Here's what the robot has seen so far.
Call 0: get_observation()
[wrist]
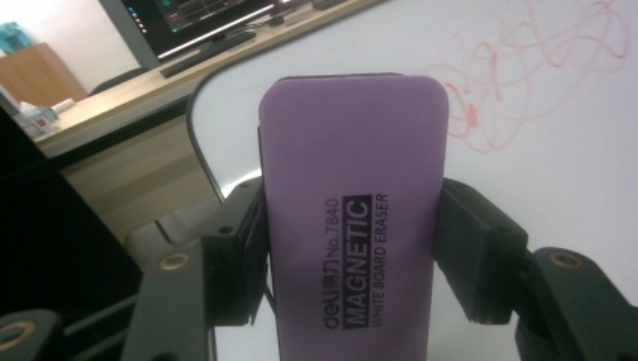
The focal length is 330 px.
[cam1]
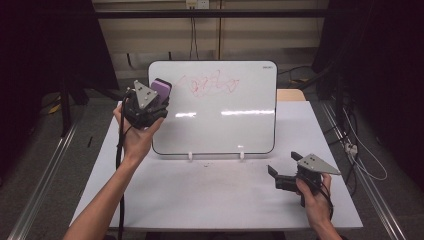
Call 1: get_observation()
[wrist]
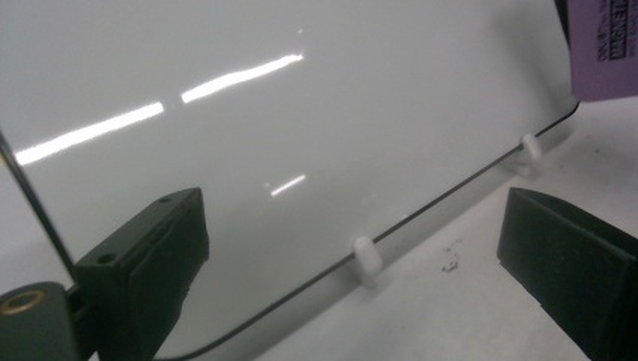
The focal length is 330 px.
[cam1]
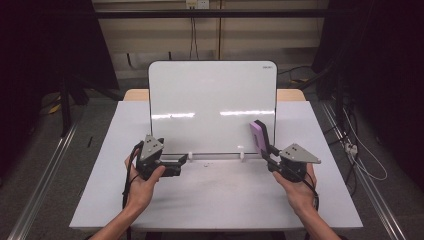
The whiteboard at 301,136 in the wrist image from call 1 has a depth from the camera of 17.7 centimetres.
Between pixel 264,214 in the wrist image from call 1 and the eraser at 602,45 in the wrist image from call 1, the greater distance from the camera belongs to the eraser at 602,45 in the wrist image from call 1.
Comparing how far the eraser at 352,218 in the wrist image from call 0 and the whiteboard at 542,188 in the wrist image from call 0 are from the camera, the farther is the whiteboard.
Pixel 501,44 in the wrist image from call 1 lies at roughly 25.1 centimetres from the camera.
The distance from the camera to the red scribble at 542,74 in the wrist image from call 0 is 19.8 centimetres.
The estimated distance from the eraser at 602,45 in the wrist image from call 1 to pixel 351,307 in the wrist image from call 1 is 23.6 centimetres.
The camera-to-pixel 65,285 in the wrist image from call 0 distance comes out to 109.3 centimetres.
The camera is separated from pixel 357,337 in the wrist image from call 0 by 9.2 centimetres.
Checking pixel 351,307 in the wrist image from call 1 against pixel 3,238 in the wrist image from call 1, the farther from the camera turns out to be pixel 3,238 in the wrist image from call 1.
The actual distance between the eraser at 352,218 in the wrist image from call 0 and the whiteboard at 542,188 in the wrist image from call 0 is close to 15.7 centimetres.
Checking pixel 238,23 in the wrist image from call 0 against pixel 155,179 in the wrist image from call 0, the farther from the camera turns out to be pixel 238,23 in the wrist image from call 0.
